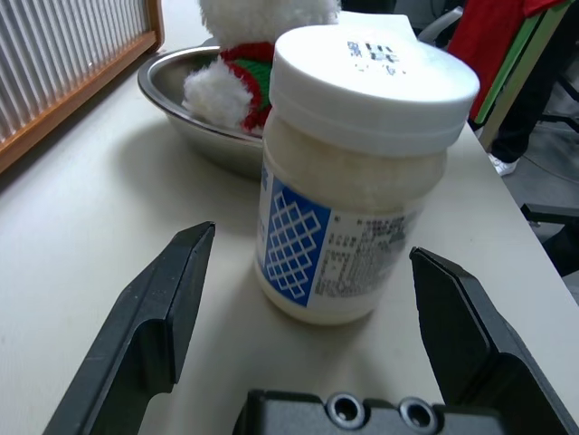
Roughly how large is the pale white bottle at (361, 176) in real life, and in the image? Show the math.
Physical size ≈ 10.6 cm
Edges: (341, 323), (382, 30)
Apparent size = √((382 - 341)² + (323 - 30)²) = 296 px
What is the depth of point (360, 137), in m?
0.090
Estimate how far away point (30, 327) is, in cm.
14.2
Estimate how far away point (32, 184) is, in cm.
20.3
